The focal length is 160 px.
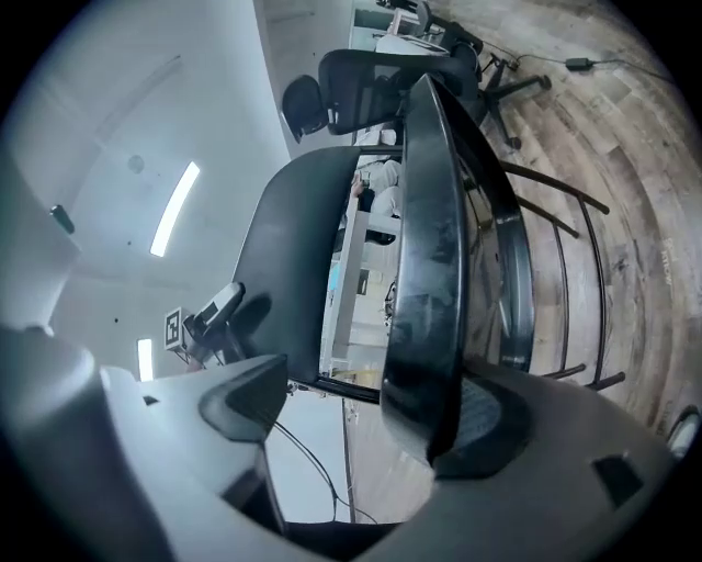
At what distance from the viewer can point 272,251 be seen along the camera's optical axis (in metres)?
0.258

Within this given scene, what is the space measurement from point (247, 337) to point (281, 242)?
0.172 metres

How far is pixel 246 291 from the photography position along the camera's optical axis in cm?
25.5

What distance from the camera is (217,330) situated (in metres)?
0.225

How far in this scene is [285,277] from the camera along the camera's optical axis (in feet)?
0.817

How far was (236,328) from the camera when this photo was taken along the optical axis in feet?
0.817

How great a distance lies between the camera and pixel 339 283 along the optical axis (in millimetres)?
548

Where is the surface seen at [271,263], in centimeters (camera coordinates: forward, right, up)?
(25.6, -13.2, 2.1)

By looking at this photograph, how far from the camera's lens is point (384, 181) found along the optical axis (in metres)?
1.422

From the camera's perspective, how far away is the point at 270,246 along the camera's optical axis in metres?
0.259

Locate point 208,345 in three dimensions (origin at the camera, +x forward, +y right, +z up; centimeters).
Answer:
(21.0, -23.3, -11.2)

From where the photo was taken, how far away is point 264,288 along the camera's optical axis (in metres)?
0.253

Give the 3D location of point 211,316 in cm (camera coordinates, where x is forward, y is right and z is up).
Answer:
(20.5, -21.5, -6.1)
